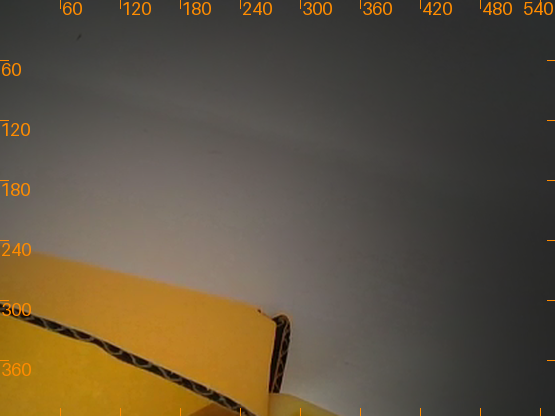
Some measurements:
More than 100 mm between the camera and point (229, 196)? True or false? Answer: True
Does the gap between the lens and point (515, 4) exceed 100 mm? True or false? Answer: True
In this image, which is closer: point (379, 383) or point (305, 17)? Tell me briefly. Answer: Point (379, 383) sits closer.
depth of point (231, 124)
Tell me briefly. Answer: I'd say 230 mm.
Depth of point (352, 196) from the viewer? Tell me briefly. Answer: The depth is 220 mm.
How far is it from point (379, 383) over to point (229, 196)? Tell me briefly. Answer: Straight line: 95 mm.
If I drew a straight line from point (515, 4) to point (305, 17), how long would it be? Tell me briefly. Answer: About 98 mm, straight-line.
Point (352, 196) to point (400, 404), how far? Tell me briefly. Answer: Best guess: 83 mm.
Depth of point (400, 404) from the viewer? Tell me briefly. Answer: Somewhere near 195 mm.
